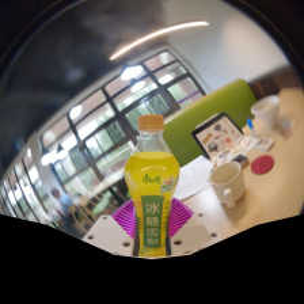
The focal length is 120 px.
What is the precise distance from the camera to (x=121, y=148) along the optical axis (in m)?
3.081

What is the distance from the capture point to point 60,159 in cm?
275.2

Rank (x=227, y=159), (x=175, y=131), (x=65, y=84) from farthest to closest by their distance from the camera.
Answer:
(x=65, y=84)
(x=175, y=131)
(x=227, y=159)

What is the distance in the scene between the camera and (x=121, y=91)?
2844 mm

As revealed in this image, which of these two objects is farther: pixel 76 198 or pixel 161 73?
pixel 161 73

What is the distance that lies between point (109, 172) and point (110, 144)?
0.806 m

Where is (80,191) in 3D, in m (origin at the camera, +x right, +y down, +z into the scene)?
(-2.170, 1.226, 2.937)

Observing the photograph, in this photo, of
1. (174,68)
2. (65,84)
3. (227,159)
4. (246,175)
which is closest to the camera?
(246,175)

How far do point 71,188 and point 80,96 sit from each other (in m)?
2.689

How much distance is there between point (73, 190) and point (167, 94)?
12.713 feet

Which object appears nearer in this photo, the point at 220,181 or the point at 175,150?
the point at 220,181

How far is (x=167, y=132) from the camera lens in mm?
1199

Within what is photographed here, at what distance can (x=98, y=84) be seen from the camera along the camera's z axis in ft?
8.664

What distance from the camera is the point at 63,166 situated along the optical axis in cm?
274.8

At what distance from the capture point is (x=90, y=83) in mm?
2446

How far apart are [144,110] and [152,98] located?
15.44 inches

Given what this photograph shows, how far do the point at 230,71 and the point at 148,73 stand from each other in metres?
2.153

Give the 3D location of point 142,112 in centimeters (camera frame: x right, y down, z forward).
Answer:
(-24.7, -101.7, 294.3)

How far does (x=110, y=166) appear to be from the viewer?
3.129m

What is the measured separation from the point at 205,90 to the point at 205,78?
17.45 inches

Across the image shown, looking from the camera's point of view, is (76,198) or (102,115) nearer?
(76,198)

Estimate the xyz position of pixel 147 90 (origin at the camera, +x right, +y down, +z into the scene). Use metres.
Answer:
(-0.145, -1.612, 2.837)

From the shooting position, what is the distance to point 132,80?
2191mm
